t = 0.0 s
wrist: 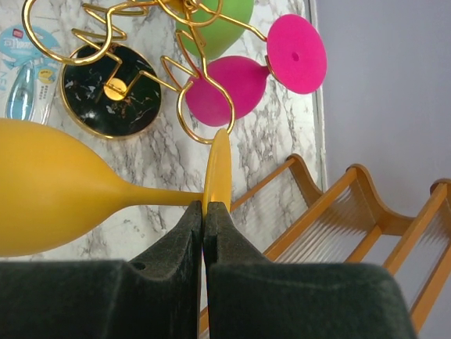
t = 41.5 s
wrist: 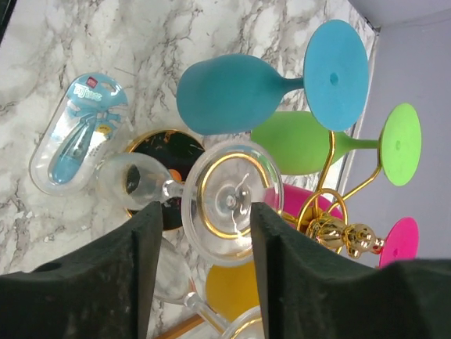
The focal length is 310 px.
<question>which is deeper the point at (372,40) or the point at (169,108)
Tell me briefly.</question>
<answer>Looks like the point at (372,40).</answer>
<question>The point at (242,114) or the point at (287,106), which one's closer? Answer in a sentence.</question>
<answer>The point at (242,114) is closer.</answer>
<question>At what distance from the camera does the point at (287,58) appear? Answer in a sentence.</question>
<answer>I'd estimate 613 mm.</answer>
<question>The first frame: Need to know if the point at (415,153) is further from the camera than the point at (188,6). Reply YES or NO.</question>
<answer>YES.</answer>
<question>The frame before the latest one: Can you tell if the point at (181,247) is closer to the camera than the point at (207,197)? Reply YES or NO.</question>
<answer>YES.</answer>
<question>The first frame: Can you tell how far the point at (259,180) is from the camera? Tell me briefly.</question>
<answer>Approximately 642 mm.</answer>
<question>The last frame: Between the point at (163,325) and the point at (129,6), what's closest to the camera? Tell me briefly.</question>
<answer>The point at (129,6), it seems.</answer>
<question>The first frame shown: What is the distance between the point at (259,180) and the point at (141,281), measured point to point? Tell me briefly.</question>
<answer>roughly 610 mm</answer>
